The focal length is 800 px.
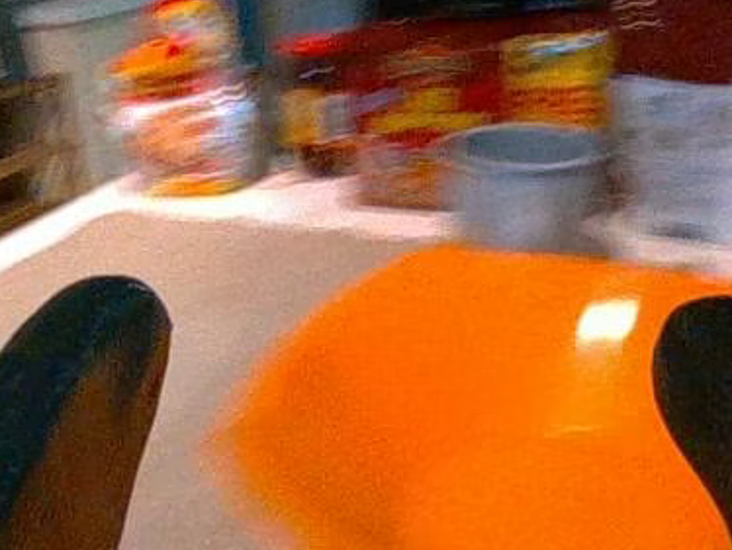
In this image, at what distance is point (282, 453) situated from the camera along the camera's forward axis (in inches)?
9.11

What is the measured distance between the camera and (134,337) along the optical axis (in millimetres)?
88

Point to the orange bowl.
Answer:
(513, 425)

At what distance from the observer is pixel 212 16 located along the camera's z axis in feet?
1.935

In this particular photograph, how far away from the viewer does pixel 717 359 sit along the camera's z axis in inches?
3.53

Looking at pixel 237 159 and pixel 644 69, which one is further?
pixel 237 159

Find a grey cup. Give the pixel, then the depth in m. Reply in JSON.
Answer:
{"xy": [521, 181], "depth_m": 0.375}

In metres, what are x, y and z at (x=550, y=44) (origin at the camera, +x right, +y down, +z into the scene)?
(0.111, -0.139, 0.474)

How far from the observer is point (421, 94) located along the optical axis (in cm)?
51.2

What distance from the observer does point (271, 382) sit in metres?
0.250

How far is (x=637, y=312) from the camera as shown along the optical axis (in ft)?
0.969

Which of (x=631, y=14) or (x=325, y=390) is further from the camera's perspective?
(x=631, y=14)

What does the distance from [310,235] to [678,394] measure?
42.6 cm

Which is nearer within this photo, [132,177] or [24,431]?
[24,431]

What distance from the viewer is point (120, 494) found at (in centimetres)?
8.6

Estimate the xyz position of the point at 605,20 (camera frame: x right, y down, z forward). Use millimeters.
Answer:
(141, -150, 466)

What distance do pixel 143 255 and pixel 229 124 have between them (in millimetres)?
135

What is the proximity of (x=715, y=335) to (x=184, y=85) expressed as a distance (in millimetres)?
543

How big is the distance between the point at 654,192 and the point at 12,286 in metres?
0.388
